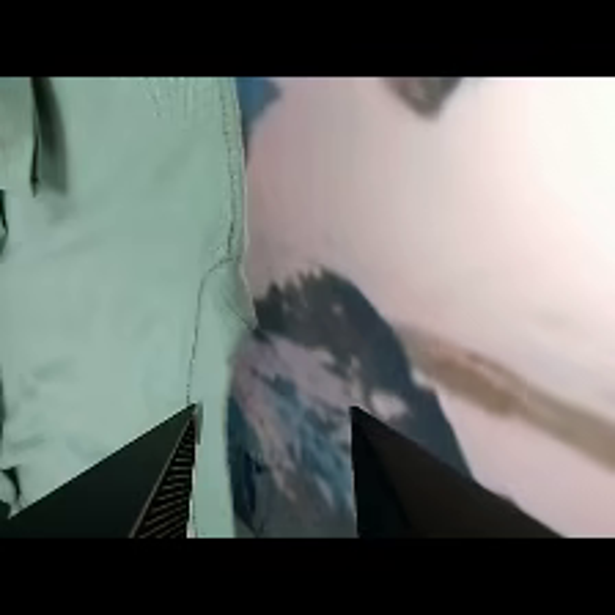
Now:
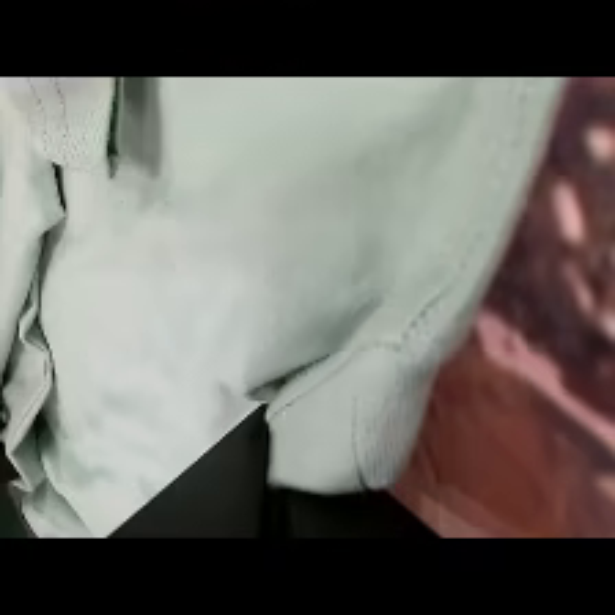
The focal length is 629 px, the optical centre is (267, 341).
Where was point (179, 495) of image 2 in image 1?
on the gripper
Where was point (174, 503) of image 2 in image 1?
on the gripper
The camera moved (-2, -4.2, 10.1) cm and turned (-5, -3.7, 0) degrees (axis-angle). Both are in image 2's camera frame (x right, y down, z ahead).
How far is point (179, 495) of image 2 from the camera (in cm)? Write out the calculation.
In image 1: it moves with the camera, so can't triangulate
Estimated depth ≈ 13.8 cm
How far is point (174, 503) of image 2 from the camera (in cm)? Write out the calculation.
In image 1: it moves with the camera, so can't triangulate
Estimated depth ≈ 13.4 cm
